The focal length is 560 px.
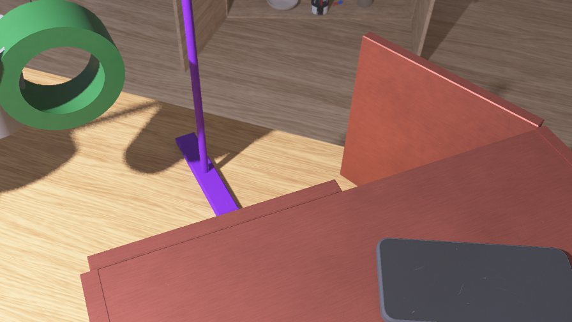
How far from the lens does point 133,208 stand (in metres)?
0.743

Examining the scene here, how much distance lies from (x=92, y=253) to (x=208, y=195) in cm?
16.4

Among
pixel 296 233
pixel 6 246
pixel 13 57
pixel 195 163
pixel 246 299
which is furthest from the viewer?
pixel 195 163

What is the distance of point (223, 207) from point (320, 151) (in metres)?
0.180

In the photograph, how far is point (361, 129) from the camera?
2.318 ft

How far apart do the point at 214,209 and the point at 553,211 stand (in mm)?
418

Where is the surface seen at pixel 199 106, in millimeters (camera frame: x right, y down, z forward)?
(-106, -67, 681)

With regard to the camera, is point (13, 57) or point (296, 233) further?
point (13, 57)

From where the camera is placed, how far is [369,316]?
391 millimetres

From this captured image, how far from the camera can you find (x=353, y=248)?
42.9 centimetres

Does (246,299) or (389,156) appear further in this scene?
(389,156)

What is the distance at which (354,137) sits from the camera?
72.5 cm

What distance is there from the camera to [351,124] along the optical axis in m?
0.715

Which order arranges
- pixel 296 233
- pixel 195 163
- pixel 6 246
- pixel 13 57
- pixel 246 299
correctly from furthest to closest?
1. pixel 195 163
2. pixel 6 246
3. pixel 13 57
4. pixel 296 233
5. pixel 246 299

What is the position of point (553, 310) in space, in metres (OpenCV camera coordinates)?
(0.189, 0.105, 0.391)

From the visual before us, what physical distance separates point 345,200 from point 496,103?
20.3cm

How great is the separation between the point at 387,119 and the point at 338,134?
1.407m

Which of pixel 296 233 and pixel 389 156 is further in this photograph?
pixel 389 156

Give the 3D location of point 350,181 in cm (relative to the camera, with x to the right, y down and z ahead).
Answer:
(9.1, 2.8, 78.5)

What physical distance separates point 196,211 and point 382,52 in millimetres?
322

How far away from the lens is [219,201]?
2.431ft

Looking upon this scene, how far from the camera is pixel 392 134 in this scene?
672 mm

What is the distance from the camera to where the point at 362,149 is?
28.63 inches
